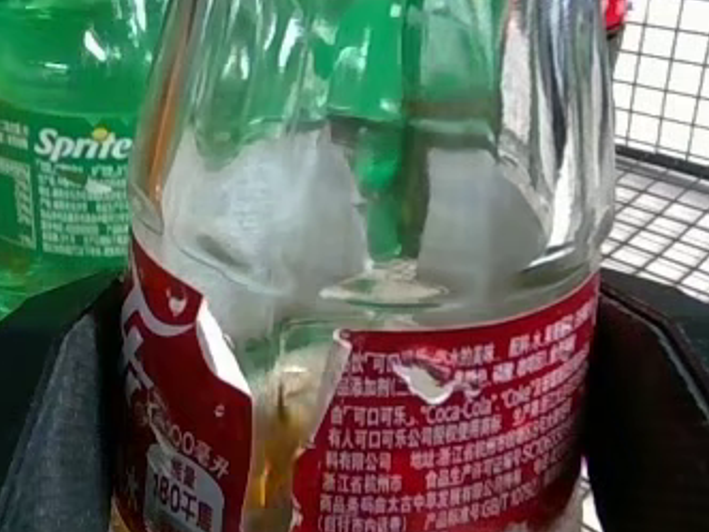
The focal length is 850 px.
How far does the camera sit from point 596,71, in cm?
roughly 7.8 cm
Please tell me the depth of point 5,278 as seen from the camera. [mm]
roughly 152 mm
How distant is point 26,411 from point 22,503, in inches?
roughly 0.3 in
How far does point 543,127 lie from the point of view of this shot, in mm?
roughly 74 mm
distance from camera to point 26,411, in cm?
roughly 6.9 cm
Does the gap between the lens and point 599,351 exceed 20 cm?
nope
